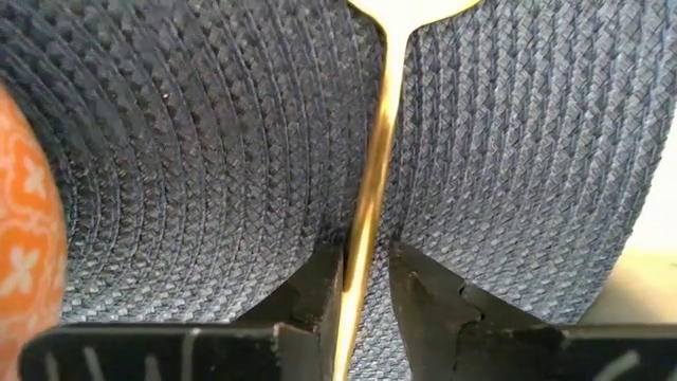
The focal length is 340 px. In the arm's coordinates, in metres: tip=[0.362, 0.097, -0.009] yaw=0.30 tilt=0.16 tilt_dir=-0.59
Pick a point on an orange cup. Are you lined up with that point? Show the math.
Orange cup: pixel (32, 211)
Going straight down, the gripper lands at: (368, 250)
Offset right in the picture ≈ -0.066 m
Offset up in the picture ≈ 0.037 m
Picture right, in the arm's axes = (cos(yaw), sin(yaw)) = (cos(0.30), sin(0.30)) = (0.955, 0.296)
Picture up, in the arm's axes = (-sin(yaw), cos(yaw)) = (-0.296, 0.955)
Move = offset right × picture right + offset up × picture up = -0.066 × (0.955, 0.296) + 0.037 × (-0.296, 0.955) = (-0.074, 0.016) m
Target = tip + move = (0.362, 0.097) + (-0.074, 0.016) = (0.288, 0.113) m
Distance to move = √((-0.074)² + 0.016²) = 0.076 m
Lined up (within 0.02 m)? 0.076 ≥ 0.02, so no
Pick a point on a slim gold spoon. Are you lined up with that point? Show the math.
Slim gold spoon: pixel (400, 16)
Going straight down, the gripper lands at: (368, 250)
Offset right in the picture ≈ 0.004 m
Offset up in the picture ≈ 0.067 m
Picture right, in the arm's axes = (cos(yaw), sin(yaw)) = (cos(0.30), sin(0.30)) = (0.955, 0.296)
Picture up, in the arm's axes = (-sin(yaw), cos(yaw)) = (-0.296, 0.955)
Move = offset right × picture right + offset up × picture up = 0.004 × (0.955, 0.296) + 0.067 × (-0.296, 0.955) = (-0.016, 0.065) m
Target = tip + move = (0.362, 0.097) + (-0.016, 0.065) = (0.346, 0.162) m
Distance to move = √((-0.016)² + 0.065²) = 0.067 m
Lined up (within 0.02 m)? 0.067 ≥ 0.02, so no
